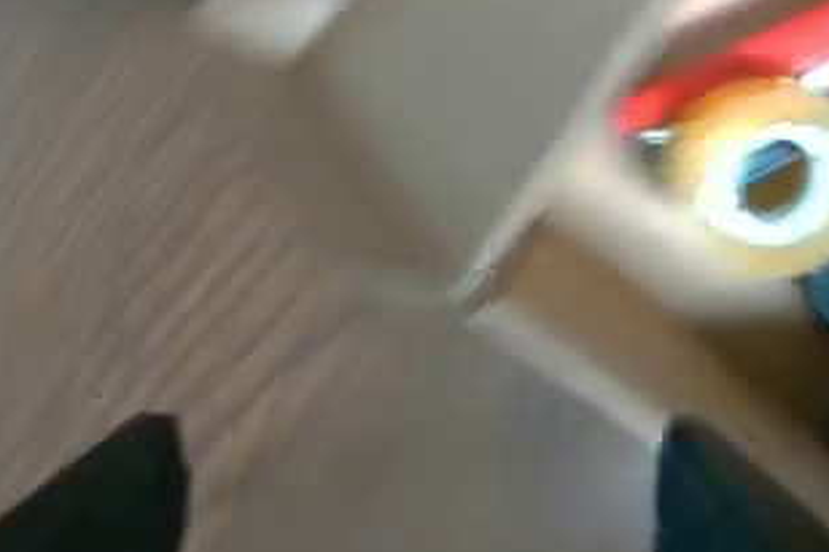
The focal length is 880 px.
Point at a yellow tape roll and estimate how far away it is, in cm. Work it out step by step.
Position in the image: (776, 222)
Opposite edges: (728, 262), (807, 91)
Apparent span = sqrt((807 - 728)^2 + (262 - 91)^2) = 188 px
Actual span ≈ 5.8 cm
Depth = focal length * actual span / apparent span = 880 * 5.8 / 188 = 27.1 cm
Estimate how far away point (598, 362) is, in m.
0.199
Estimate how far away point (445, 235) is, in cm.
21.6
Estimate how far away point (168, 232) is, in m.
0.331
